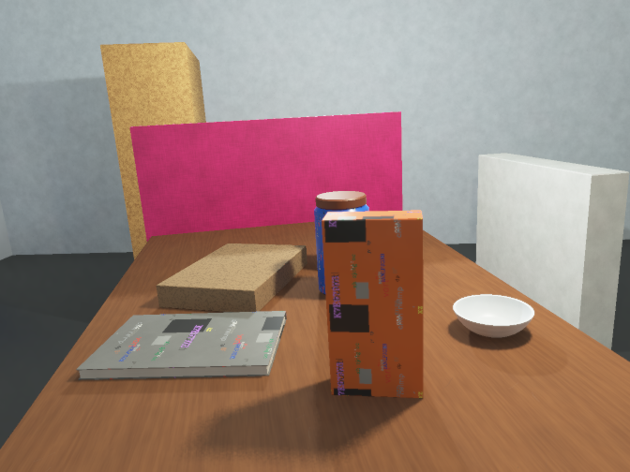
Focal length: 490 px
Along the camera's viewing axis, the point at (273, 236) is 110.6 centimetres out.
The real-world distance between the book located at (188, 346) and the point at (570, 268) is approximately 179.6 centimetres.
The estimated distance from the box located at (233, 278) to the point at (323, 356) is 23.0 centimetres.
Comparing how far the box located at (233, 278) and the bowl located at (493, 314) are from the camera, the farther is the box.
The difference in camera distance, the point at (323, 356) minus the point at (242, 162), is -60.8 centimetres.
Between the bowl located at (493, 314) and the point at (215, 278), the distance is 39.7 centimetres.
